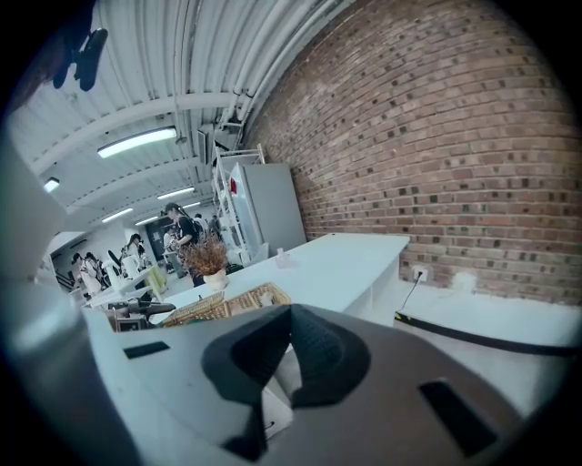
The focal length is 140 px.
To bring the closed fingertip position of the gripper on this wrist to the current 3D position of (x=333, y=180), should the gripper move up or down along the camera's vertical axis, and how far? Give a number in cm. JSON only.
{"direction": "up", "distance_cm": 50.6}

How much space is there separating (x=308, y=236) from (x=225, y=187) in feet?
3.818

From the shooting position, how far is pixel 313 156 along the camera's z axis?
114.3 centimetres

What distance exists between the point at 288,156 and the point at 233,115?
1262mm

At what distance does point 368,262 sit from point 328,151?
3.057ft

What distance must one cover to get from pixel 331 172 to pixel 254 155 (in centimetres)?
120.9

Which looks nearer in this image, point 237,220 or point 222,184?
point 237,220

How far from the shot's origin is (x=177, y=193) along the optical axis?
11.198 ft

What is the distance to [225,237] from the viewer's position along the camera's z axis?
3163 millimetres

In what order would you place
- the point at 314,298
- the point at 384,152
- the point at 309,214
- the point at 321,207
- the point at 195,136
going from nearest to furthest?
the point at 314,298
the point at 384,152
the point at 321,207
the point at 309,214
the point at 195,136

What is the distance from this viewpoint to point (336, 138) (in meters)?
0.893

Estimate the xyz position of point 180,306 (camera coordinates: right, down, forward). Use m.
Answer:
(-0.495, 0.315, 0.472)

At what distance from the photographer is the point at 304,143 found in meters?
1.167

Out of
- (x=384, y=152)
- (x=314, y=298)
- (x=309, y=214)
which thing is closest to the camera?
(x=314, y=298)

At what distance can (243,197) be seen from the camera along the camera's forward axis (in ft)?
3.898

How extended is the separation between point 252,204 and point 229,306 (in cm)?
100.6

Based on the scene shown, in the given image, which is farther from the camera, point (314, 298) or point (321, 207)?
point (321, 207)

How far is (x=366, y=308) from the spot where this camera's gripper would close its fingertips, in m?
0.607

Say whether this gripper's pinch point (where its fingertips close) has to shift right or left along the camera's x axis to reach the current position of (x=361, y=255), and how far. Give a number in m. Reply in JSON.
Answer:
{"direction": "right", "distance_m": 0.324}

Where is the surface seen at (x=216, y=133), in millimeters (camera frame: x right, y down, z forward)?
(-1217, -1660, 1766)

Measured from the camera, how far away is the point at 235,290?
53.9 centimetres

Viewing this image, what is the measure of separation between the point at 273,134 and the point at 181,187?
418.4 centimetres

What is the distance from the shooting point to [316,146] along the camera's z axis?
1074 mm

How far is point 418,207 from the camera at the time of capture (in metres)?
0.619

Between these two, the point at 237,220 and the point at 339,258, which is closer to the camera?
the point at 339,258

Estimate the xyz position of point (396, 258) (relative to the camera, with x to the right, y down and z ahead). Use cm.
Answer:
(57.2, 12.8, 63.7)

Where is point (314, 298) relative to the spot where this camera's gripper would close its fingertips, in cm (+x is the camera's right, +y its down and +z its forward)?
(7.4, 13.8, 28.3)
